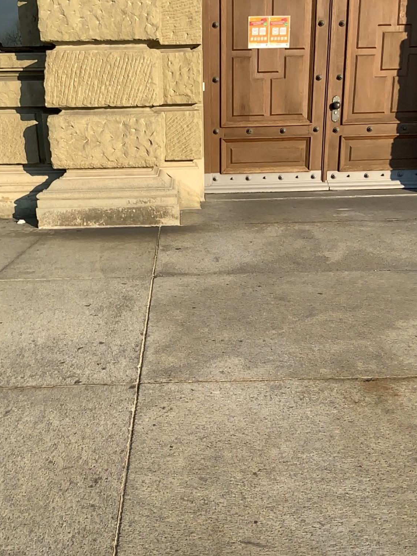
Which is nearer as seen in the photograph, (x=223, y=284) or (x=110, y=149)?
(x=223, y=284)

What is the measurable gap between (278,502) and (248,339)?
1.13m

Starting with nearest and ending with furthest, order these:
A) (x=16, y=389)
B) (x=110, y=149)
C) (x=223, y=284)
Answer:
1. (x=16, y=389)
2. (x=223, y=284)
3. (x=110, y=149)

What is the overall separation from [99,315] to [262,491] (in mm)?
1584

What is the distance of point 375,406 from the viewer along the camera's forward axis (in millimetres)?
2242

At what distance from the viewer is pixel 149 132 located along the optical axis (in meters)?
4.92

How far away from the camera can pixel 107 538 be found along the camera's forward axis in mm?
1605

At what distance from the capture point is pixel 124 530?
1633 millimetres

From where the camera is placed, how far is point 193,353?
267cm

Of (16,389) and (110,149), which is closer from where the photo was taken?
(16,389)

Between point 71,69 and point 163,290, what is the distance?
92.8 inches

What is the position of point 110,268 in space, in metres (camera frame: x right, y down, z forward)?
(-0.65, -0.06, 3.87)

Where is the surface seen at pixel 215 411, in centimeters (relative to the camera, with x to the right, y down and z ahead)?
(3, 50, 221)

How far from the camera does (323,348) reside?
2.72 metres

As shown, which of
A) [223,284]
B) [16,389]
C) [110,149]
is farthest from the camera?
[110,149]

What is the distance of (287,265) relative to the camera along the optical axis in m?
3.93

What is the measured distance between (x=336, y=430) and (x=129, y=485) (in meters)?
0.75

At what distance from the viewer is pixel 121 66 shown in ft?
15.6

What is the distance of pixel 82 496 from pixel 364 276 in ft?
7.99

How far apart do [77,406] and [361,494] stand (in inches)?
42.7

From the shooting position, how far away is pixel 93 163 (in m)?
4.95

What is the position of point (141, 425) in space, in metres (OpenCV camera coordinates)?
(-0.24, 0.53, 2.12)

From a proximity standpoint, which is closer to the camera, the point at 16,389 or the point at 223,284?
the point at 16,389
